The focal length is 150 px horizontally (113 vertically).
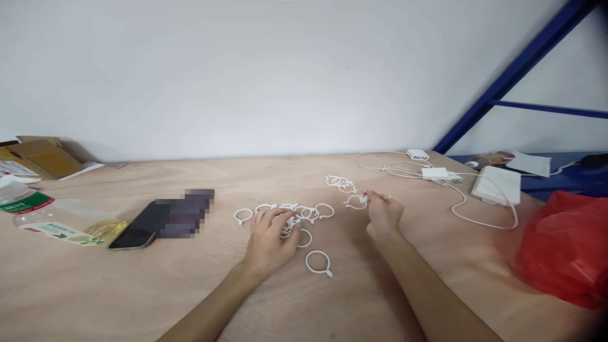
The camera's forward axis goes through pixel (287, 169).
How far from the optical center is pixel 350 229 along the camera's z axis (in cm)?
32.2

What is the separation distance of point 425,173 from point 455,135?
33.9 cm

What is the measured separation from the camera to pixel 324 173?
1.674ft

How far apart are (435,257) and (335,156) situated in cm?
45.8

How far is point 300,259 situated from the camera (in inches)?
10.72

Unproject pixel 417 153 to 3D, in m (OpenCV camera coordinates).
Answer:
(0.527, -0.088, 0.595)

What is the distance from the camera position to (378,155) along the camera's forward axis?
617 millimetres

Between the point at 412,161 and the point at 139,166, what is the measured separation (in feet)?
3.553

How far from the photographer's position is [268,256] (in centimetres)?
22.5

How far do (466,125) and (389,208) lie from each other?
65.3 cm

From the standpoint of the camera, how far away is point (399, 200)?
390mm

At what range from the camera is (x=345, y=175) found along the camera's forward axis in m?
0.495

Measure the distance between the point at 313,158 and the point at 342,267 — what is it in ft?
1.501

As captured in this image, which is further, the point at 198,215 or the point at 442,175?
the point at 442,175

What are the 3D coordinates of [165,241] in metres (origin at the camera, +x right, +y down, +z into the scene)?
(-0.262, 0.204, 0.317)

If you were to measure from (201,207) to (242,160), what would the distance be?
0.968ft

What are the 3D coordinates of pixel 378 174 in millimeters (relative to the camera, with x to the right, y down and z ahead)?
(310, 20, 501)

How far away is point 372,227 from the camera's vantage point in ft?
0.872

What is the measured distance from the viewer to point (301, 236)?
311 millimetres
